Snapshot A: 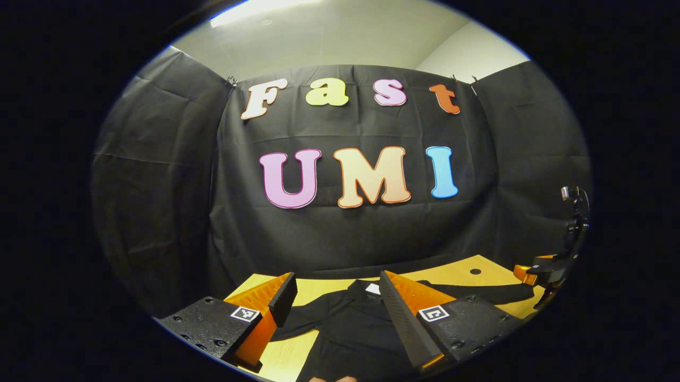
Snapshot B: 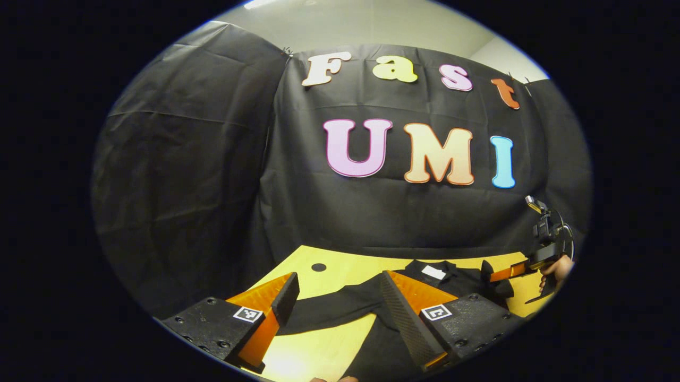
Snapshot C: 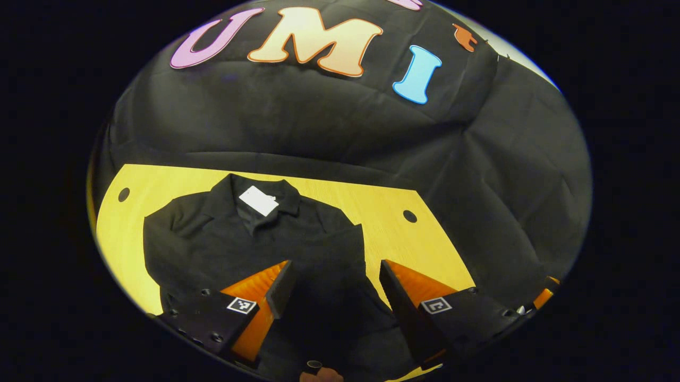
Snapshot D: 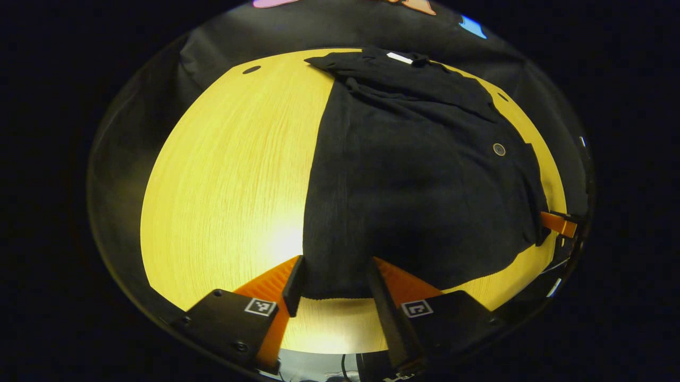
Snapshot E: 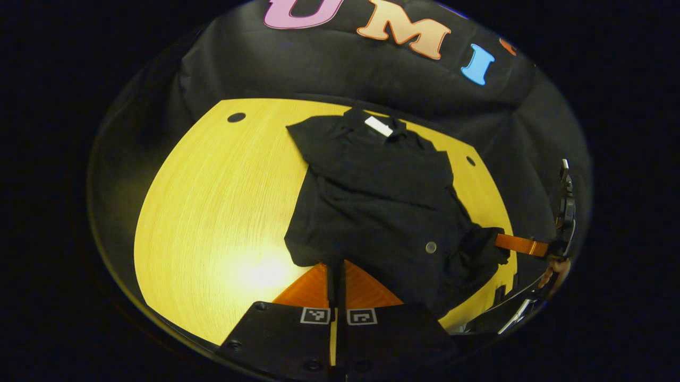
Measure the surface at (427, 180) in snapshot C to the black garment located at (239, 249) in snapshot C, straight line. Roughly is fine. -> 0.72 m.
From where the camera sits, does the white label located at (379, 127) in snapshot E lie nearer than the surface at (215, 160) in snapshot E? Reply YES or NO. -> NO.
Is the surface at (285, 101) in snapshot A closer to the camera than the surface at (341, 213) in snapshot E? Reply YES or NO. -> NO.
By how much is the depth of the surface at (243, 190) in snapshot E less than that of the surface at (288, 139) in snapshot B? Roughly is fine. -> 0.53 m.
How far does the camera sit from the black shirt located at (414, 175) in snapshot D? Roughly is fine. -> 0.16 m.
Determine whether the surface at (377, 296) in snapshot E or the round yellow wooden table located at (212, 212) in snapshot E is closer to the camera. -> The surface at (377, 296) in snapshot E.
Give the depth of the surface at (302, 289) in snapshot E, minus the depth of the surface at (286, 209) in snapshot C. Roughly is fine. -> -0.23 m.
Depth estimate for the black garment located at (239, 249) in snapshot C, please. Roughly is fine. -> 0.22 m.
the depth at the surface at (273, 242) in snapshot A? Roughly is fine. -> 0.74 m.
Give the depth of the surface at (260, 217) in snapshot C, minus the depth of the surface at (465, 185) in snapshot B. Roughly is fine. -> -0.31 m.
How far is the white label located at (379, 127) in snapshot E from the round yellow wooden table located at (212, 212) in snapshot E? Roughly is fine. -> 0.46 m.
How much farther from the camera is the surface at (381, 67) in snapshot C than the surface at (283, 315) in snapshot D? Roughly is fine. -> 0.29 m.
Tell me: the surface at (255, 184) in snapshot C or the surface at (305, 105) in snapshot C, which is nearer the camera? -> The surface at (255, 184) in snapshot C.
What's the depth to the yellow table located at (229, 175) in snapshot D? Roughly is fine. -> 0.16 m.
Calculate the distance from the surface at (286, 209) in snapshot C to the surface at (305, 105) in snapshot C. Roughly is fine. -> 0.35 m.
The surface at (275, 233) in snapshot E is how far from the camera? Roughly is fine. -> 0.23 m.
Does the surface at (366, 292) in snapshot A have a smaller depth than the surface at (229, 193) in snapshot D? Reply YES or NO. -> NO.
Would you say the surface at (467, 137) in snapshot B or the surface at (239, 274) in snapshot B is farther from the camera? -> The surface at (239, 274) in snapshot B.
